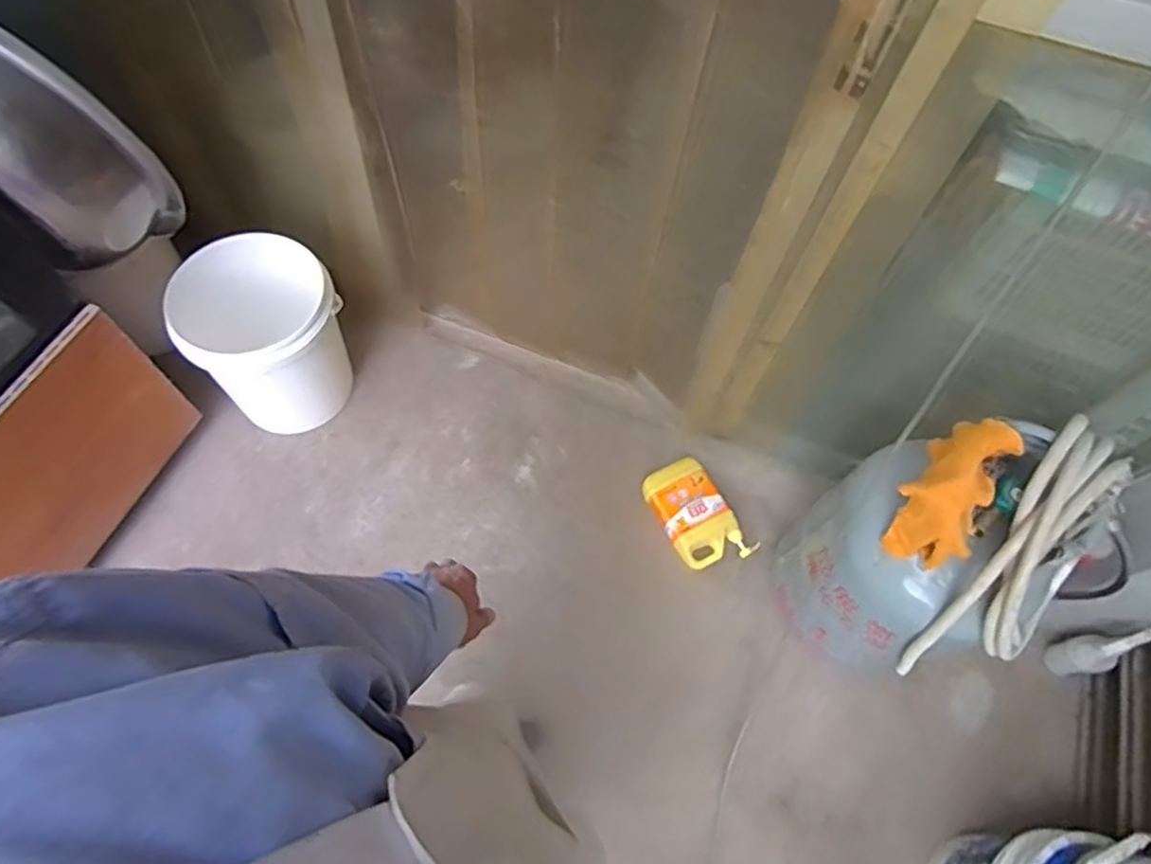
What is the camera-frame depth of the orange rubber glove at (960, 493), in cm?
94.5
